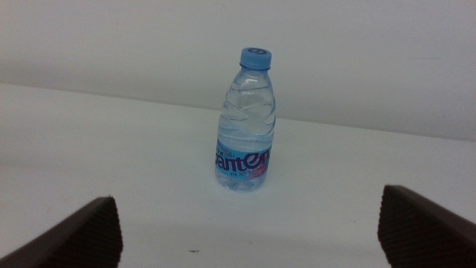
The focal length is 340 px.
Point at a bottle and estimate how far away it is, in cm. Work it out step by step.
Pixel: (247, 121)
Edges: (220, 116), (274, 123)
Size in pixels = √((274 - 220)² + (123 - 116)²) = 54 px
True size ≈ 5.9 cm
Depth = focal length · true size / size in pixels = 340 · 5.9 / 54 = 37.1 cm
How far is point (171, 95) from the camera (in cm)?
65.4
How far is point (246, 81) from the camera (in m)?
0.336
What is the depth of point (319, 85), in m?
0.638
